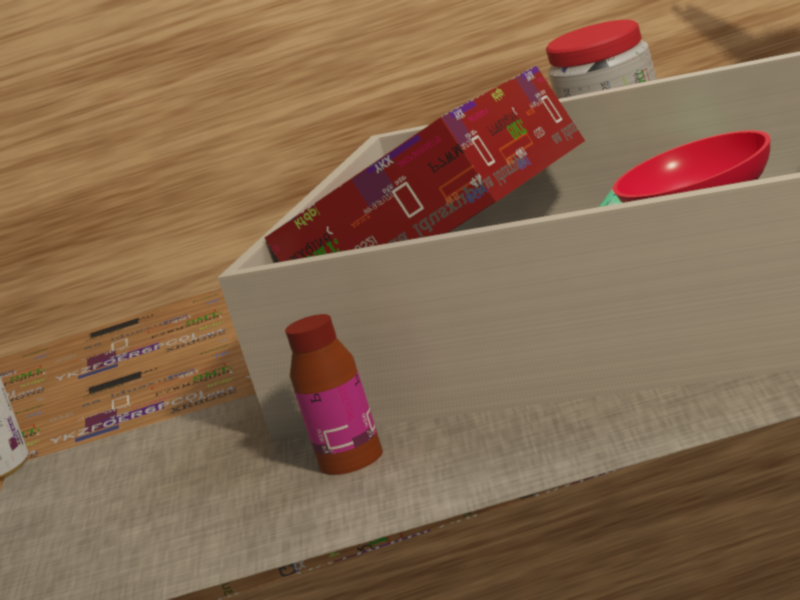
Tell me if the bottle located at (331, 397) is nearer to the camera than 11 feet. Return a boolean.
True
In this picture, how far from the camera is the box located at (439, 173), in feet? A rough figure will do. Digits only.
4
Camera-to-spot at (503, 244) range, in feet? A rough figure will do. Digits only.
4
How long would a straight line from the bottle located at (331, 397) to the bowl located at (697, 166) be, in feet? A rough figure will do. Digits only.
1
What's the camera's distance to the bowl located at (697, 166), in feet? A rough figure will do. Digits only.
5
